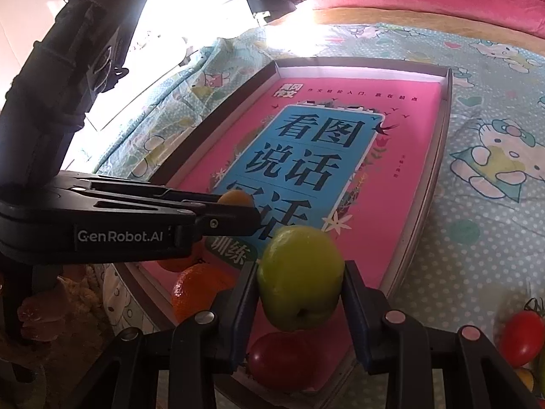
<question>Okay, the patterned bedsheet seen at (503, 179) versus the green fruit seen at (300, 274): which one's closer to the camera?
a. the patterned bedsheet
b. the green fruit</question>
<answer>b</answer>
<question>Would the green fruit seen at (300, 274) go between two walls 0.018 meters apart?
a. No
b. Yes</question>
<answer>a</answer>
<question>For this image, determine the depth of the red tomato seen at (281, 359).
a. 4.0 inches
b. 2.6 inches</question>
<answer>a</answer>
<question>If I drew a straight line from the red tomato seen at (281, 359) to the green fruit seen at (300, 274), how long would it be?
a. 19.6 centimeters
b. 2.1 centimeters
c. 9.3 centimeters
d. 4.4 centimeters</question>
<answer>d</answer>
